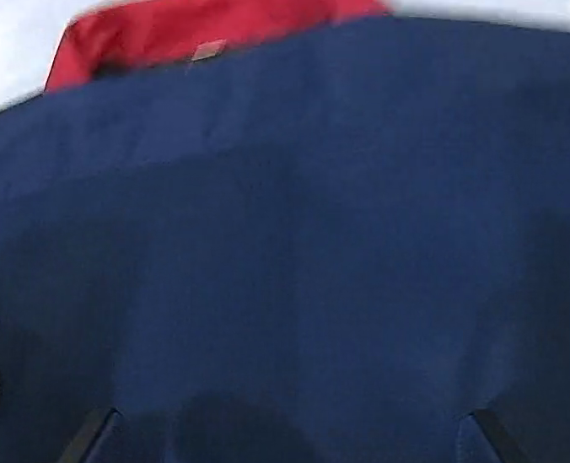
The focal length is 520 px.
Q1. Pixel (263, 321) — depth?
A) 14.9 cm B) 25.1 cm
A1. A) 14.9 cm

Q2. Who's closer to the camera, pixel (561, 312) or pixel (256, 226)?
A) pixel (256, 226) B) pixel (561, 312)
A2. B) pixel (561, 312)

Q3. Distance of pixel (411, 167) from the lens?
A) 51.3 cm B) 15.9 cm C) 34.7 cm D) 23.5 cm
A3. B) 15.9 cm

Q4. At what distance from the camera does pixel (214, 84) appear?
A) 30.3 cm B) 20.1 cm C) 13.3 cm
A4. B) 20.1 cm

Q5. How far does the camera sit from pixel (500, 95)?
A) 16.3 cm B) 29.5 cm
A5. A) 16.3 cm

